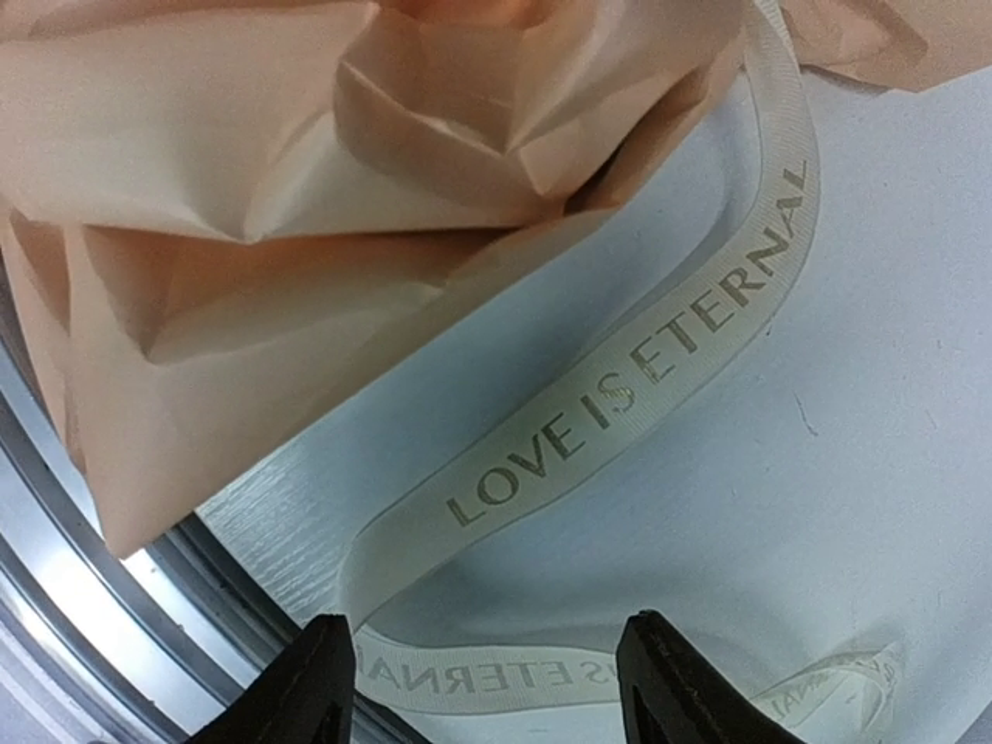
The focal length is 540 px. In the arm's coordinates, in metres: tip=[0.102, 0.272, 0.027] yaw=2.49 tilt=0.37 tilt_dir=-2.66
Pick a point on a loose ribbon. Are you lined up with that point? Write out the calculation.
Loose ribbon: at (620, 419)
Spot straight below the gripper: (471, 560)
Gap right in the image ≈ 0.037 m
Gap up in the image ≈ 0.034 m
Image right, in the arm's axes = (cos(yaw), sin(yaw)) = (cos(2.49), sin(2.49)) = (-0.795, 0.606)
Image up, in the arm's axes = (-sin(yaw), cos(yaw)) = (-0.606, -0.795)
Move = gap right × image right + gap up × image up = 0.037 × (-0.795, 0.606) + 0.034 × (-0.606, -0.795) = (-0.050, -0.005) m
Target = tip + move = (0.102, 0.272) + (-0.050, -0.005) = (0.052, 0.267) m
Distance to move = √((-0.050)² + (-0.005)²) = 0.050 m
Lined up (within 0.02 m)? 0.050 ≥ 0.02, so no
